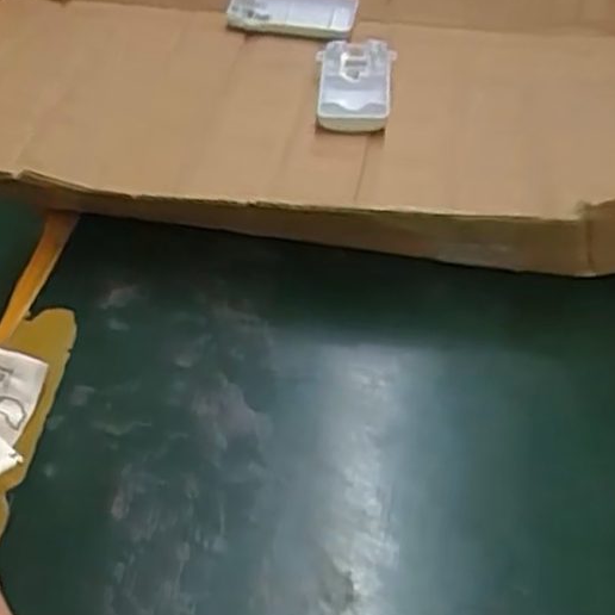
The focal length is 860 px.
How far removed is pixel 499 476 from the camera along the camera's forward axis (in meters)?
0.38

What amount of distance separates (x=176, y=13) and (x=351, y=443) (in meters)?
0.43

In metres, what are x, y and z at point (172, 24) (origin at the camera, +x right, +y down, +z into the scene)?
(-0.107, -0.223, 0.676)

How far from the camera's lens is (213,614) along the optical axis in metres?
0.32

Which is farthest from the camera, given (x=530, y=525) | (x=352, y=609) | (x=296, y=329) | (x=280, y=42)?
(x=280, y=42)

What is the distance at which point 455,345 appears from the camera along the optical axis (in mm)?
439

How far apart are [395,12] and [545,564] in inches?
17.61

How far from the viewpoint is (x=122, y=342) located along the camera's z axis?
42.4 centimetres

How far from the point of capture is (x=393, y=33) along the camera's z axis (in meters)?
0.67

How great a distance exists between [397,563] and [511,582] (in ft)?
0.15

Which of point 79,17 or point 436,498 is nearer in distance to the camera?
point 436,498

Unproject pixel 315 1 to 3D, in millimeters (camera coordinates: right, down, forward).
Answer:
(5, -230, 657)

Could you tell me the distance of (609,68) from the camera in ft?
2.10

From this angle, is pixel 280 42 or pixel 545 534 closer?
pixel 545 534

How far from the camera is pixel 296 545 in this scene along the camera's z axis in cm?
34.7

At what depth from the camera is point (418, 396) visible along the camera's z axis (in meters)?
0.41

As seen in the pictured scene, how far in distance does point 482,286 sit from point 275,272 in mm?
110

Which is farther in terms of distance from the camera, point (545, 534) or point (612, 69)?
point (612, 69)

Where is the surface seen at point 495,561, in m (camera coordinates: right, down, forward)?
(0.075, 0.103, 0.350)

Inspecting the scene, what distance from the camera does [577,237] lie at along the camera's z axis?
0.43 m

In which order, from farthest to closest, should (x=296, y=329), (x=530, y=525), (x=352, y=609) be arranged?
(x=296, y=329) → (x=530, y=525) → (x=352, y=609)

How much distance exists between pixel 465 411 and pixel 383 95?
0.24 m

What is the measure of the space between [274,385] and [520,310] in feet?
0.45
